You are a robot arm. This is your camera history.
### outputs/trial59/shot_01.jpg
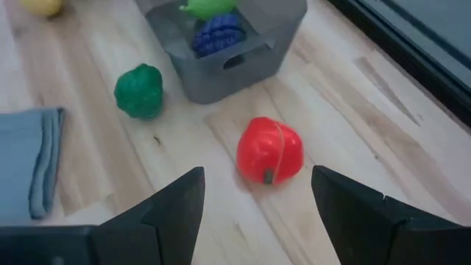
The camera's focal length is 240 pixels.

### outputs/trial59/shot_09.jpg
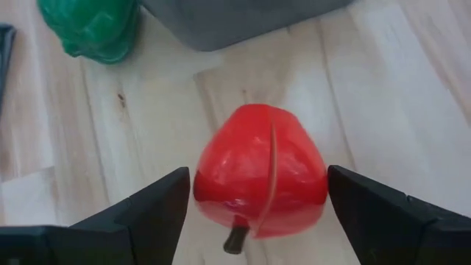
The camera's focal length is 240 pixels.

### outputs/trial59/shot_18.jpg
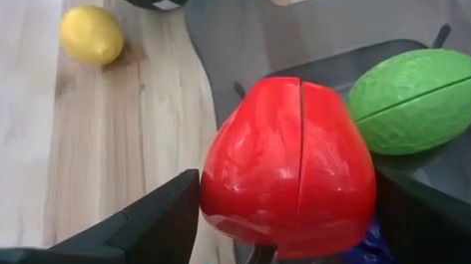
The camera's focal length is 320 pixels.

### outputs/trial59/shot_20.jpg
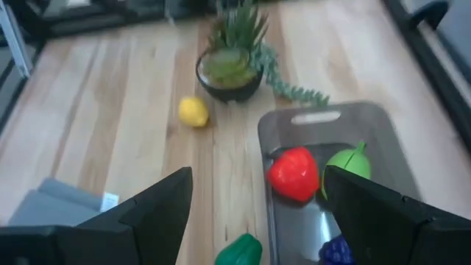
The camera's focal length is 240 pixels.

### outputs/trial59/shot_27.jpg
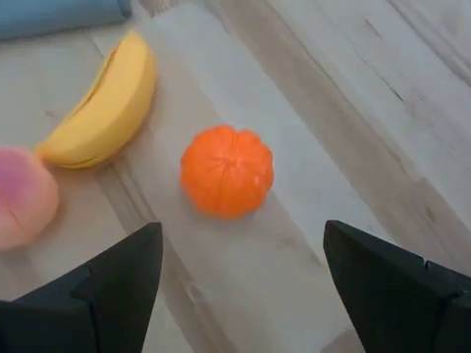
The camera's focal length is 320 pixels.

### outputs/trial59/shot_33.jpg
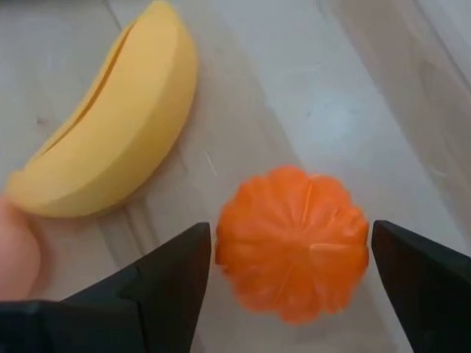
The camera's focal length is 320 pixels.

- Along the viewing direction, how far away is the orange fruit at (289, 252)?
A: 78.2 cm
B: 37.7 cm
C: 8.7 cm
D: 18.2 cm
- C
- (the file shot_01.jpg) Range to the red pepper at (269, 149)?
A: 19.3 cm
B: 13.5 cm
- A
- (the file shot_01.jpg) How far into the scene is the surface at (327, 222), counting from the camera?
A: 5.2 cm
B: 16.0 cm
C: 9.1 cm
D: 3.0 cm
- C
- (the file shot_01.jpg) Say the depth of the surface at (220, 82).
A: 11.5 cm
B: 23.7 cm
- B
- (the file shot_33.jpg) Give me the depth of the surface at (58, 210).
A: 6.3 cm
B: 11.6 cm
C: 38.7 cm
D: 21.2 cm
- B
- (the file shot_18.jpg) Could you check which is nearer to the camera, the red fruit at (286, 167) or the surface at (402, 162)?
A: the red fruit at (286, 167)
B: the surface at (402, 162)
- A
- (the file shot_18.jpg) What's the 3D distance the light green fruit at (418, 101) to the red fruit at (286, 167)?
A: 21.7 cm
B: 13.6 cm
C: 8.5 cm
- C
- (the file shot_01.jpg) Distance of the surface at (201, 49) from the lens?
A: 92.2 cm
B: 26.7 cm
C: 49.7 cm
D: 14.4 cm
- B
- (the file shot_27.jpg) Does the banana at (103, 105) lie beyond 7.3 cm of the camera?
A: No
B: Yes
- B
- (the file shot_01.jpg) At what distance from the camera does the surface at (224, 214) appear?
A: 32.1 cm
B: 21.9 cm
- B
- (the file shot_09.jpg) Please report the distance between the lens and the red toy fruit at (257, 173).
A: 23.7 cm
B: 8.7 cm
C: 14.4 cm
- B
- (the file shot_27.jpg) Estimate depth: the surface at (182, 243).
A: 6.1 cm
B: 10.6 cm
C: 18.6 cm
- C
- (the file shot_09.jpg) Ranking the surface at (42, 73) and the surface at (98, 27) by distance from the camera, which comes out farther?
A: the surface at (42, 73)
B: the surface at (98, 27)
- A
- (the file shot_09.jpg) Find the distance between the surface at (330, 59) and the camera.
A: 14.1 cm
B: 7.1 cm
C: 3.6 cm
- A
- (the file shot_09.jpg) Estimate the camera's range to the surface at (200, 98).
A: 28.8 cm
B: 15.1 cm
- B
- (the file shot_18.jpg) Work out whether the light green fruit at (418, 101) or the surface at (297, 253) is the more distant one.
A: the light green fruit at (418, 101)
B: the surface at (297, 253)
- A
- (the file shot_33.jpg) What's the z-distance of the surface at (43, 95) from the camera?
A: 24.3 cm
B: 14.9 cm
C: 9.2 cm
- B
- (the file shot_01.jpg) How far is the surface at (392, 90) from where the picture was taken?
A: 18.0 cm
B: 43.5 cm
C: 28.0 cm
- C
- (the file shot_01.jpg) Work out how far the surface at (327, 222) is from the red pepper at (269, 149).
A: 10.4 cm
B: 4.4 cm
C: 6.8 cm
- A
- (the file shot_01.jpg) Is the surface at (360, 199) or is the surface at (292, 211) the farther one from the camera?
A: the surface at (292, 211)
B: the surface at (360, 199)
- A
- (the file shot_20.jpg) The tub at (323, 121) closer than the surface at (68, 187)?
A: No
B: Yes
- B
